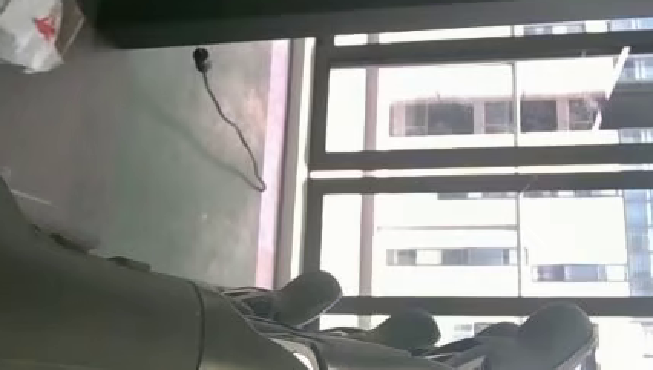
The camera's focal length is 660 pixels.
- Of point (569, 152) and point (347, 66), which lies nearer to the camera?
= point (569, 152)
- Please give distance of point (569, 152) from point (629, 258). Use feet. Leave out the unit.
= 1.7
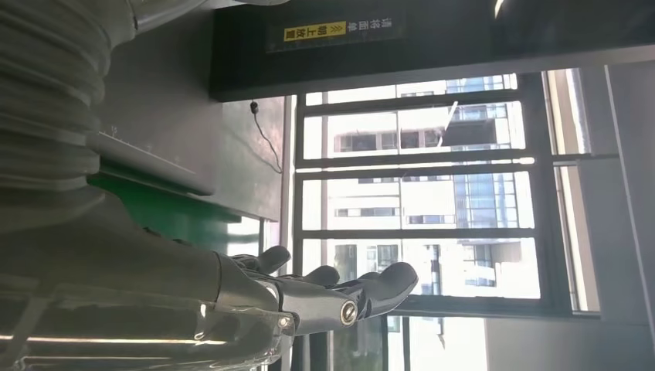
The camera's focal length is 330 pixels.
- Of point (200, 17) and point (453, 205), which lies nearer to the camera?
= point (200, 17)
- Please give distance of point (379, 176) from point (323, 172). Use feet. Leave out the unit.
= 1.7
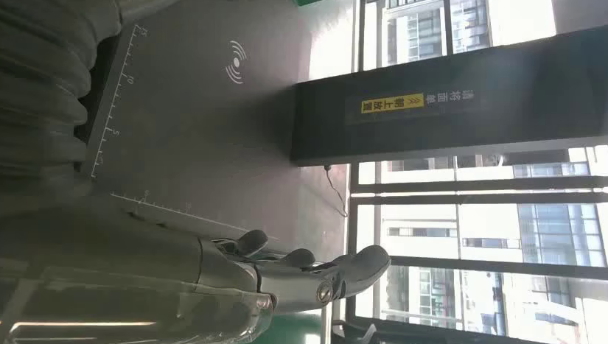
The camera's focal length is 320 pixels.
- Of point (564, 107) and point (291, 178), which lies nearer to the camera?
= point (564, 107)
- Please give distance of point (261, 116) from point (392, 240). Use feet. Leave out the unit.
= 8.8
